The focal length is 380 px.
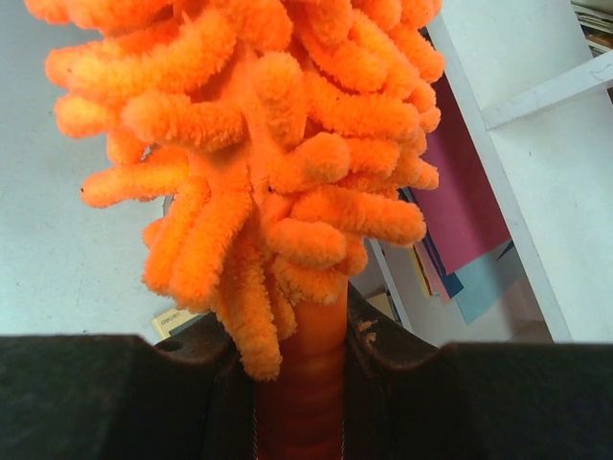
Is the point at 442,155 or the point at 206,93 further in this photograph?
the point at 442,155

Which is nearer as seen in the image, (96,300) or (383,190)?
(383,190)

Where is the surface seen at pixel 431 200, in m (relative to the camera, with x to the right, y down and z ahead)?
(0.110, -0.029, 0.330)

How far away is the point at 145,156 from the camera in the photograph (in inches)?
3.14

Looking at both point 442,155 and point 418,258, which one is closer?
point 418,258

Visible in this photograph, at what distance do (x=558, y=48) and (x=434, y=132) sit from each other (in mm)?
113

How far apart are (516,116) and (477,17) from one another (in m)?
0.069

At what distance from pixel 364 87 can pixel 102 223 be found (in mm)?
328

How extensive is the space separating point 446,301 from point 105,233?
306 millimetres

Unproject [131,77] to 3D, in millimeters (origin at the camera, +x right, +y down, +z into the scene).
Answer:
(-29, -26, 63)

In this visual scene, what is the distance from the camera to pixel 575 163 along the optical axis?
0.229 m

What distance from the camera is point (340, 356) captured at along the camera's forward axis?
0.090 m

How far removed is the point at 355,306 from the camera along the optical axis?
0.107 meters

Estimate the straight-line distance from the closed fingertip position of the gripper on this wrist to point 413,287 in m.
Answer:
0.195

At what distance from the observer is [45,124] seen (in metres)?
0.332

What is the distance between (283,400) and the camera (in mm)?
92

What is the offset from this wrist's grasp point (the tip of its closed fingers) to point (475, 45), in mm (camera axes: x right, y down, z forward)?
(96, -122, 59)

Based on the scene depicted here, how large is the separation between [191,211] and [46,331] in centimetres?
30.8

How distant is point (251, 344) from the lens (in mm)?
72

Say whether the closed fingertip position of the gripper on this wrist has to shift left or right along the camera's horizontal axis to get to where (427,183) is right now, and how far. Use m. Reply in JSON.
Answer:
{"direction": "right", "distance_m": 0.032}

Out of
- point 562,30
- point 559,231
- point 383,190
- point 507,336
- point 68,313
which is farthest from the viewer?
point 507,336

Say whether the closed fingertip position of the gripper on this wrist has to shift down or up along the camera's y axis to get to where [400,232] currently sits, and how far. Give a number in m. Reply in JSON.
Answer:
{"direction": "up", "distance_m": 0.018}

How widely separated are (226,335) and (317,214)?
1.33 inches

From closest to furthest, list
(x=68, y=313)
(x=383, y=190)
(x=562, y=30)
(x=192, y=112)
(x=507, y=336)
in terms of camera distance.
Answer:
(x=192, y=112) < (x=383, y=190) < (x=562, y=30) < (x=68, y=313) < (x=507, y=336)

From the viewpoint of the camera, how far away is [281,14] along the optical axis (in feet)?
0.203

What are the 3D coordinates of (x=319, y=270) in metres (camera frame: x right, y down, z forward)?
(0.003, 0.008, 0.079)

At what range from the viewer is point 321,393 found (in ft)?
0.305
